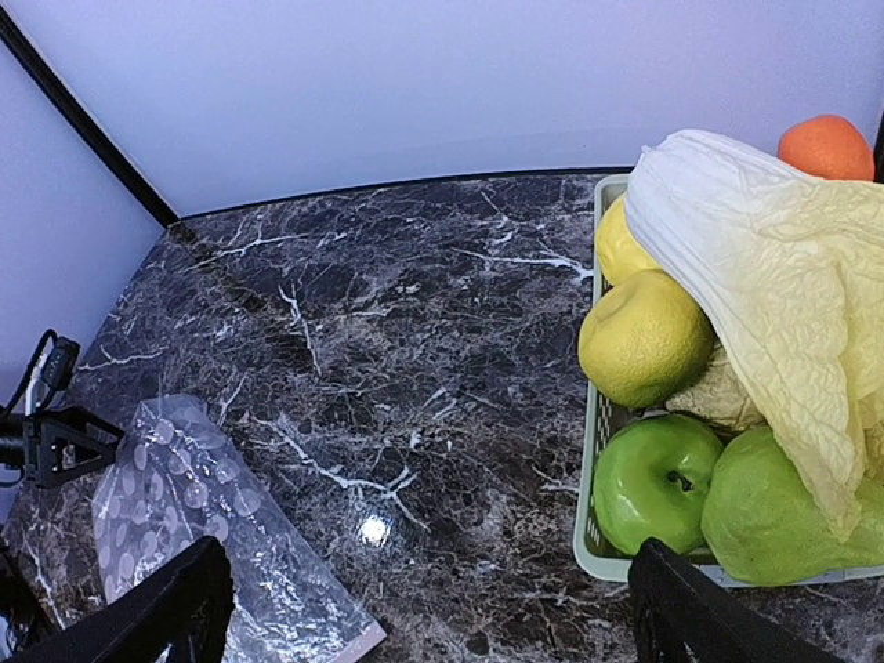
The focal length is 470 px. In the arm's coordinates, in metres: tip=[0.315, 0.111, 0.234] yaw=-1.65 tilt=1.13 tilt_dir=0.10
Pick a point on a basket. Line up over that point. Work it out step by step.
Basket: pixel (597, 555)
Spot straight below the gripper: (555, 611)
Offset right in the picture ≈ 0.032 m
Offset up in the picture ≈ 0.022 m
Picture right, in the arm's axes = (cos(yaw), sin(yaw)) = (cos(-1.65), sin(-1.65)) = (-0.079, -0.997)
Picture up, in the arm's axes = (-sin(yaw), cos(yaw)) = (0.997, -0.079)
Move = offset right * picture right + offset up * picture up = 0.032 * (-0.079, -0.997) + 0.022 * (0.997, -0.079) = (0.019, -0.034) m
Target = tip + move = (0.315, 0.111) + (0.019, -0.034) = (0.334, 0.077) m
Length of the move = sqrt(0.019^2 + (-0.034)^2) = 0.039 m
Lined up before moving (within 0.02 m)? 0.039 >= 0.02, so no
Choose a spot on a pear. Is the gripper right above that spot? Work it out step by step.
Pear: pixel (768, 535)
Spot straight below the gripper: (555, 611)
Offset right in the picture ≈ 0.102 m
Offset up in the picture ≈ 0.005 m
Picture right, in the arm's axes = (cos(yaw), sin(yaw)) = (cos(-1.65), sin(-1.65)) = (-0.079, -0.997)
Picture up, in the arm's axes = (-sin(yaw), cos(yaw)) = (0.997, -0.079)
Move = offset right * picture right + offset up * picture up = 0.102 * (-0.079, -0.997) + 0.005 * (0.997, -0.079) = (-0.003, -0.102) m
Target = tip + move = (0.315, 0.111) + (-0.003, -0.102) = (0.312, 0.009) m
Length of the move = sqrt((-0.003)^2 + (-0.102)^2) = 0.102 m
Lined up (within 0.02 m)? 0.102 >= 0.02, so no
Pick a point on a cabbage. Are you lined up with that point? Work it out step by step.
Cabbage: pixel (775, 247)
Spot straight below the gripper: (555, 611)
Offset right in the picture ≈ 0.119 m
Offset up in the picture ≈ 0.089 m
Picture right, in the arm's axes = (cos(yaw), sin(yaw)) = (cos(-1.65), sin(-1.65)) = (-0.079, -0.997)
Picture up, in the arm's axes = (-sin(yaw), cos(yaw)) = (0.997, -0.079)
Move = offset right * picture right + offset up * picture up = 0.119 * (-0.079, -0.997) + 0.089 * (0.997, -0.079) = (0.079, -0.126) m
Target = tip + move = (0.315, 0.111) + (0.079, -0.126) = (0.394, -0.015) m
Length of the move = sqrt(0.079^2 + (-0.126)^2) = 0.149 m
Lined up (within 0.02 m)? 0.149 >= 0.02, so no
